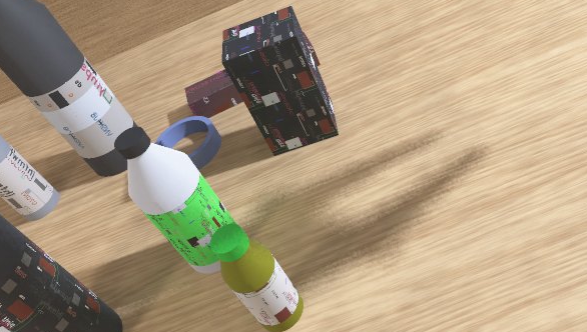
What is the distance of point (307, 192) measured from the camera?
644 mm

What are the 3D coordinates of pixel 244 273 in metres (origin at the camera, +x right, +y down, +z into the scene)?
(-0.041, 0.090, 0.470)

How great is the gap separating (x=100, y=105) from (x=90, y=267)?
0.693ft

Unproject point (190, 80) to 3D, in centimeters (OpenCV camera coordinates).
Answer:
(-16.7, -14.0, 91.2)

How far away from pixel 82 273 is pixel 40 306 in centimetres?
18.1

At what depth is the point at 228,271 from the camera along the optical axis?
0.473 m

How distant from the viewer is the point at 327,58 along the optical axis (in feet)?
2.675

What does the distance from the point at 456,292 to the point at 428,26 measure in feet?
1.405

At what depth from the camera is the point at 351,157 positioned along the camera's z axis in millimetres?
657

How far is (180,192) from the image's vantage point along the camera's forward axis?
1.757ft

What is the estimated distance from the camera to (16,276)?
0.490 meters

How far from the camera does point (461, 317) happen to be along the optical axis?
47.5 cm

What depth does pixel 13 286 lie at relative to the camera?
0.488 metres

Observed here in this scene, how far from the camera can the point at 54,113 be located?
72.5 centimetres

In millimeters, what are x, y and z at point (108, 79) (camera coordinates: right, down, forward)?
(-333, -157, 1017)
